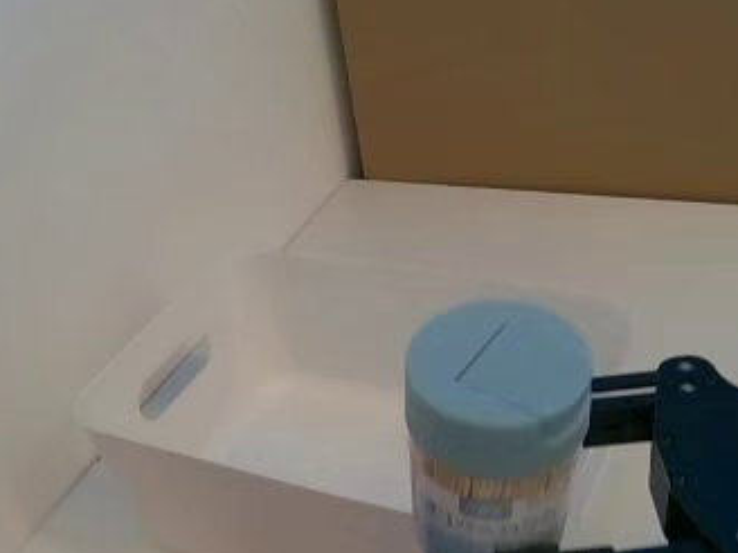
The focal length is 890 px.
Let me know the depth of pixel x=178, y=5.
0.698m.
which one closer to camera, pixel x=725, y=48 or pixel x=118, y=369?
Pixel x=118, y=369.
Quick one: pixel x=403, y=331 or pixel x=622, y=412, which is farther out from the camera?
Pixel x=403, y=331.
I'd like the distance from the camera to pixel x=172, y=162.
0.707m.
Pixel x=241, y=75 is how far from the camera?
0.783m.
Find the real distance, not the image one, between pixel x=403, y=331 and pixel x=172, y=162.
0.240m.
